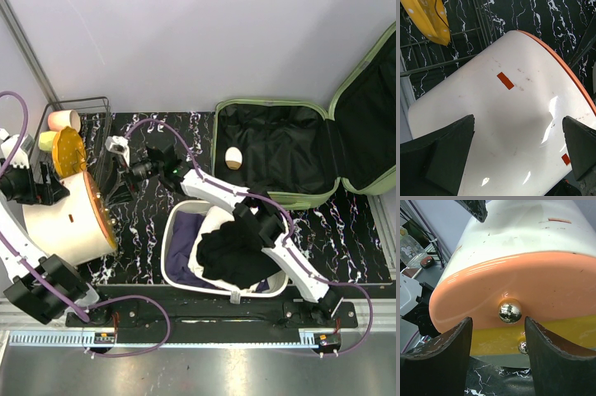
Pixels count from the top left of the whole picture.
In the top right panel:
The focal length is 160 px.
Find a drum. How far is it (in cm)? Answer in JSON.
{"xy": [519, 82], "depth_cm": 16.6}
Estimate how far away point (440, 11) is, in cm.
35.6
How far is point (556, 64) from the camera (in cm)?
17.0
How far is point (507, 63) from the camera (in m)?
0.17
